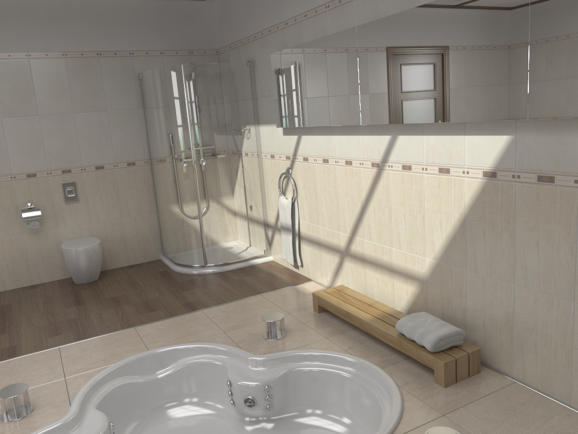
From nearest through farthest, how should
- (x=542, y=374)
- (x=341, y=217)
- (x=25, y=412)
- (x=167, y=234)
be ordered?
(x=542, y=374) → (x=25, y=412) → (x=341, y=217) → (x=167, y=234)

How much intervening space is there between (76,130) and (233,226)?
5.80 feet

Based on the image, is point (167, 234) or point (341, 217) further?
point (167, 234)

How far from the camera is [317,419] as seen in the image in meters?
2.94

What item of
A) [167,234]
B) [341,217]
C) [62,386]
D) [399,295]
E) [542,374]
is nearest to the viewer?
[542,374]

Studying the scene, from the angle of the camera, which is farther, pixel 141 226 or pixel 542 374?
pixel 141 226

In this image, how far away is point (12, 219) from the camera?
15.2ft

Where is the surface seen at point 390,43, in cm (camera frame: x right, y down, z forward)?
(57, -98, 283)

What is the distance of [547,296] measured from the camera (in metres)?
2.30

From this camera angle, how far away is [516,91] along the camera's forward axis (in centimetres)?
218

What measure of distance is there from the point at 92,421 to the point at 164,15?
3.93 m

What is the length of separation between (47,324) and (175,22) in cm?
314

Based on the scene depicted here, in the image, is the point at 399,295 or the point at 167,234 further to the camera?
the point at 167,234

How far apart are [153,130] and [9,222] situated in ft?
5.15

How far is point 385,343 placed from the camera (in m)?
3.04

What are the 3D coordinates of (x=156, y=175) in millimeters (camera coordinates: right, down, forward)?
(-1334, -416, 5024)

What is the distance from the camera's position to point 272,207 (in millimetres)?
4769

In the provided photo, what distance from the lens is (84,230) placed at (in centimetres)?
495

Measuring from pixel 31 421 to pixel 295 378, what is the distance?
1.40 meters

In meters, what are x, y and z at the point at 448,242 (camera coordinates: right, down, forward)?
(0.89, 0.14, 2.80)

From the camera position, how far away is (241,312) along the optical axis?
371 centimetres

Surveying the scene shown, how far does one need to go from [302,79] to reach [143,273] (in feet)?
8.10

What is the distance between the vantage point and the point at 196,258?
15.6 feet
